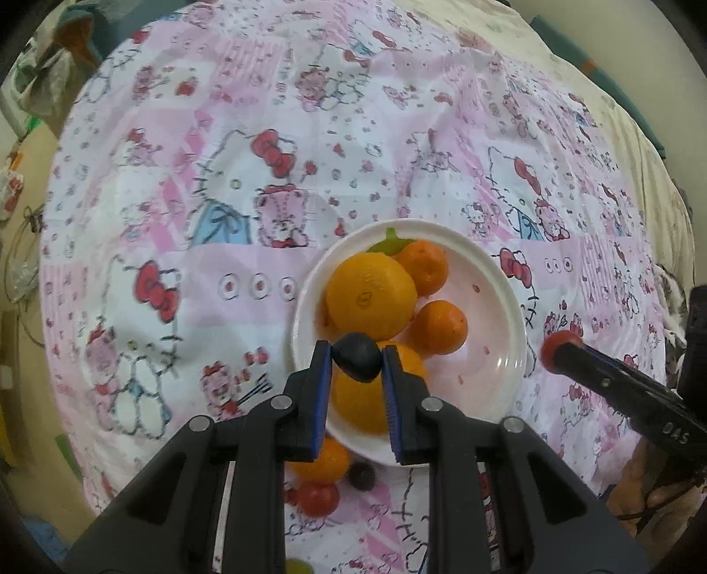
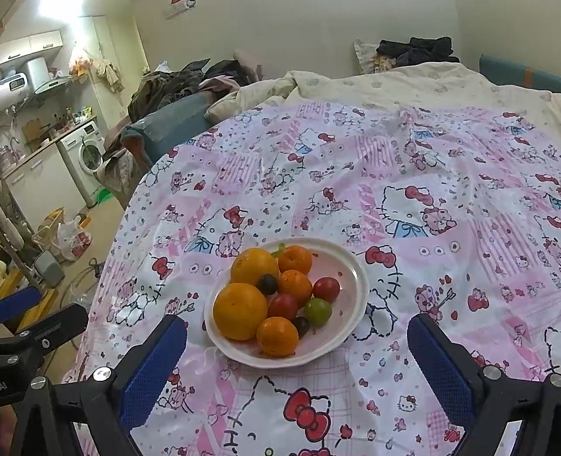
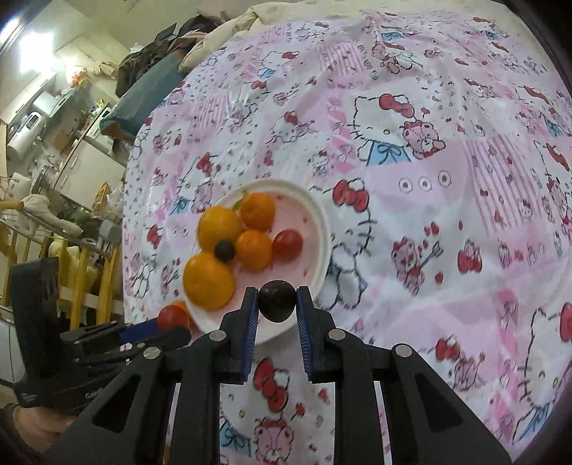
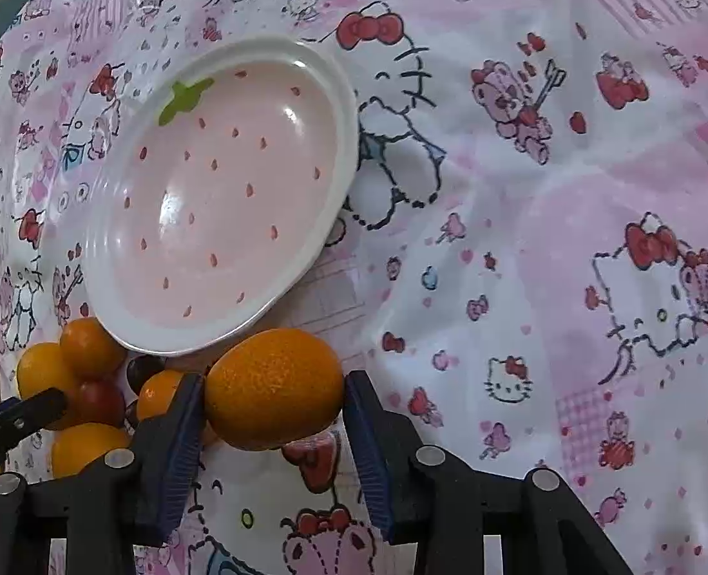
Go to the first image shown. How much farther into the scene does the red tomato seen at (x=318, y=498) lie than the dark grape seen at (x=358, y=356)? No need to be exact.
4 centimeters.
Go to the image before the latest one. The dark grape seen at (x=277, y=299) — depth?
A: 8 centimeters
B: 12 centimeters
B
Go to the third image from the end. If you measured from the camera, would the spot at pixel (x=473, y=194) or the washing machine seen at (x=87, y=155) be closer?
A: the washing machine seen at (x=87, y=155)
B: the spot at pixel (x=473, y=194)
B
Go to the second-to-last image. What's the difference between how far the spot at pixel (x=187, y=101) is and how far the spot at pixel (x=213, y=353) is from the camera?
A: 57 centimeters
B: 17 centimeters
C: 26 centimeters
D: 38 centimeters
D
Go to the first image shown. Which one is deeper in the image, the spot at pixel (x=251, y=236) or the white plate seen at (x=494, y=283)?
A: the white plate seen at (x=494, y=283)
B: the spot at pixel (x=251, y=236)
A
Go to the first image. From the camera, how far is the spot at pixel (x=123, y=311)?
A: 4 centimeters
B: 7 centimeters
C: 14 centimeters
C
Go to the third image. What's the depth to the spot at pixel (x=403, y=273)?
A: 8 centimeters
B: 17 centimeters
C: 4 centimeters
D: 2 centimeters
B
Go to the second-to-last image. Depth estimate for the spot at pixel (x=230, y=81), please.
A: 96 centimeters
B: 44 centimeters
B
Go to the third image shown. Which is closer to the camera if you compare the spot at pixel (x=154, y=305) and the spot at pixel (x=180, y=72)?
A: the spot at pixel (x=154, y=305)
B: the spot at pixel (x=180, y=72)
A
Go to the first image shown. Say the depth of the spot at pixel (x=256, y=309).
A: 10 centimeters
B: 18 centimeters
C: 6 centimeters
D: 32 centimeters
B
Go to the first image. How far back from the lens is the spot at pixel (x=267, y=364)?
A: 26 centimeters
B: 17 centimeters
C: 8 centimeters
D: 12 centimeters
B
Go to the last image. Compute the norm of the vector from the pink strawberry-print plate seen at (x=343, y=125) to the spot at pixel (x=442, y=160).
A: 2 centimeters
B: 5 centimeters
B
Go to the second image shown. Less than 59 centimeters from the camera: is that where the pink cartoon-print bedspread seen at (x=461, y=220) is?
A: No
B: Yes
B
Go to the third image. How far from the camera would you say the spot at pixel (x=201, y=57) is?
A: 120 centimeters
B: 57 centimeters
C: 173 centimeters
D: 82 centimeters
B
